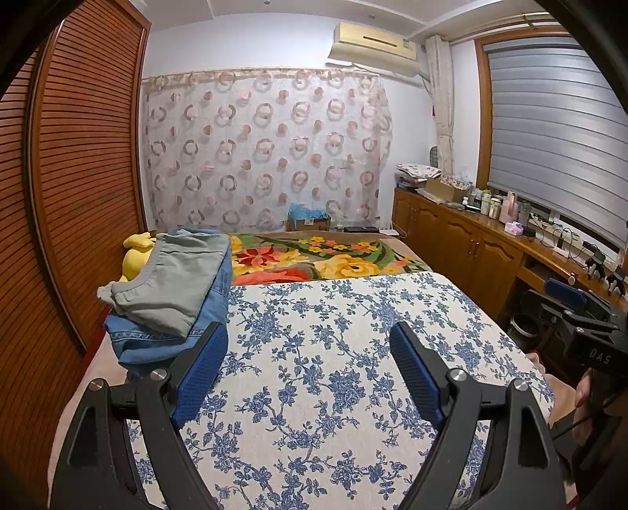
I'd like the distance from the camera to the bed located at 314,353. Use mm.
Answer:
340 mm
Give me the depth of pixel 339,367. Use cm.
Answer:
31.8 cm
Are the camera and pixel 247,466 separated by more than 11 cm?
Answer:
Yes
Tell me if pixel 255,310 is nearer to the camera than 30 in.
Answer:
Yes
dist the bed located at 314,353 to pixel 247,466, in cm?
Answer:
19.2 cm
